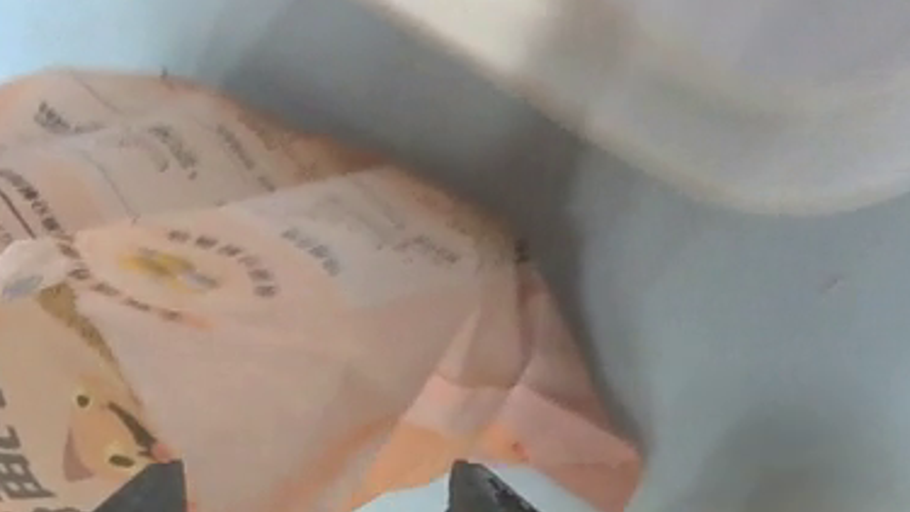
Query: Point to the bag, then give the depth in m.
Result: (117, 306), 0.195 meters
